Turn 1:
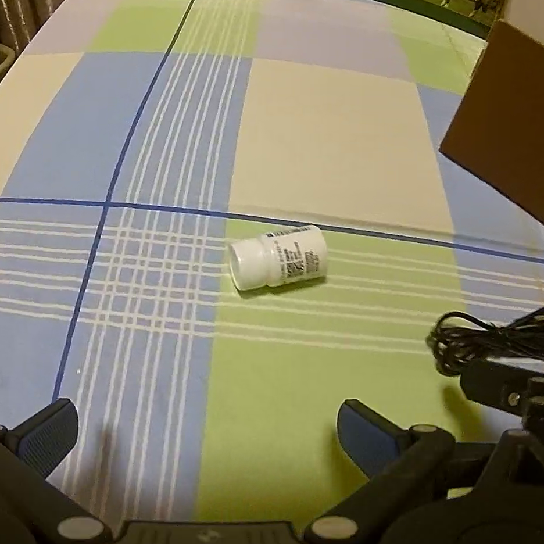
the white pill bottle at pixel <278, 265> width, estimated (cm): 2.7
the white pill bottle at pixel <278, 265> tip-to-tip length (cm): 5.0
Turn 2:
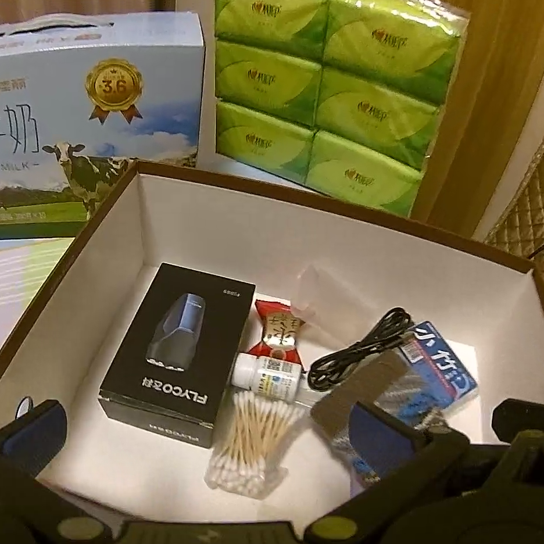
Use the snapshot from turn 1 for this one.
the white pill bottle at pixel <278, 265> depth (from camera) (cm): 20.9
